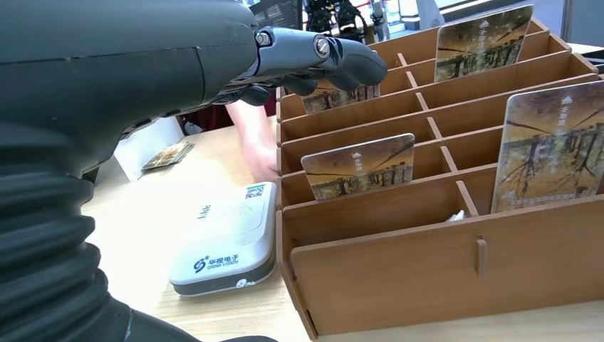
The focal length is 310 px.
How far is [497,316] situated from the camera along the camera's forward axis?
0.159 metres

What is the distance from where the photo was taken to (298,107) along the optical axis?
0.212m

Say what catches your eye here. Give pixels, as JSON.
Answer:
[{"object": "rack", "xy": [441, 263]}]
